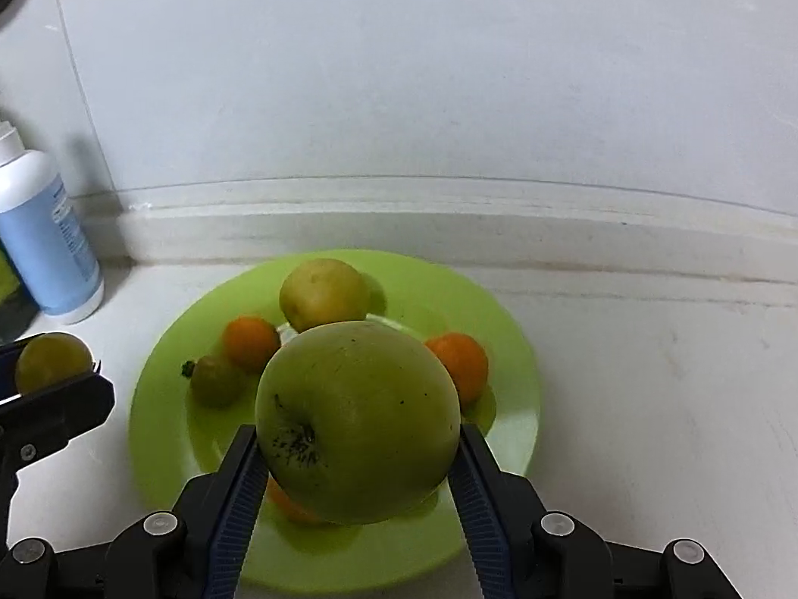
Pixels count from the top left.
[request] Camera-to-big green apple located at (357,411) range? [meters]
[reply] 0.092
[request] Hey, how wide's the big green apple located at (357,411)? [meters]
[reply] 0.046
[request] Camera distance of the lime green plate? [meters]
[reply] 0.223
